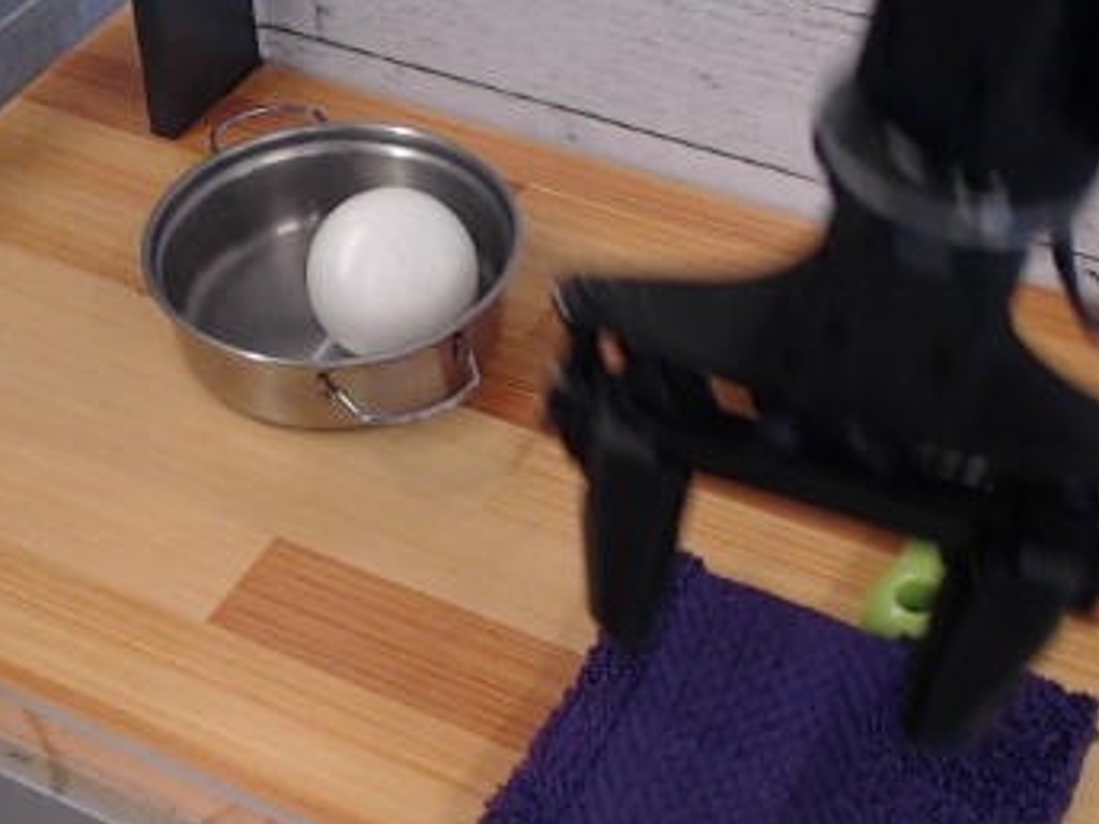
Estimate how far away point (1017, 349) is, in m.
0.309
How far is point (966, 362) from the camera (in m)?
0.281
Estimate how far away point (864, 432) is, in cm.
29.2
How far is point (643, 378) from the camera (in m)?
0.309
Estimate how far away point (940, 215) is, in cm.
25.6
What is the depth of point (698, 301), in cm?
30.7
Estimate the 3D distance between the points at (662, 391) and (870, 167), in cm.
6.2
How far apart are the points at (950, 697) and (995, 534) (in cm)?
3.3
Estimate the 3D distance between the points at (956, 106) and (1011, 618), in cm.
9.0
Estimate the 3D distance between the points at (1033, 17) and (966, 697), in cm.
12.5
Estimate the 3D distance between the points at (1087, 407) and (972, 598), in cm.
3.5
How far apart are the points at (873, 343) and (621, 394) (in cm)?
4.5
